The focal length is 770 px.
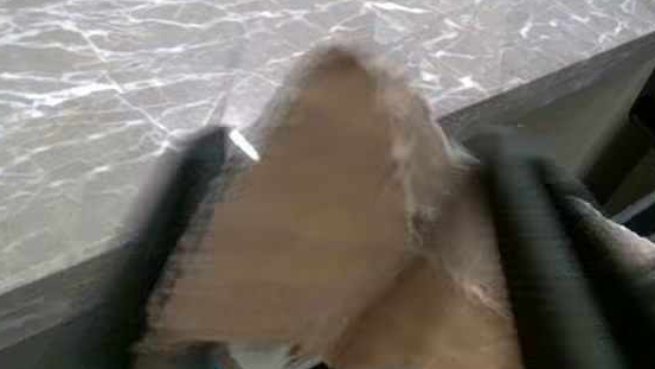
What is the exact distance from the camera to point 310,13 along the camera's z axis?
51.0 centimetres

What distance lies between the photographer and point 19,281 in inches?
11.25

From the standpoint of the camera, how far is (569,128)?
78.7cm

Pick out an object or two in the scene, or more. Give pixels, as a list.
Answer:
- scrap [325, 246]

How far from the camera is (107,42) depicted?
420 millimetres

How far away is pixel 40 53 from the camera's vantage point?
396 mm

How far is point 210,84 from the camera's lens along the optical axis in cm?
41.7

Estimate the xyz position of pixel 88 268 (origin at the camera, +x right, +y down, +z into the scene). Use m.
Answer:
(-0.096, 0.034, 0.306)

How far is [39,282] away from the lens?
292mm

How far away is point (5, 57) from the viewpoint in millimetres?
384
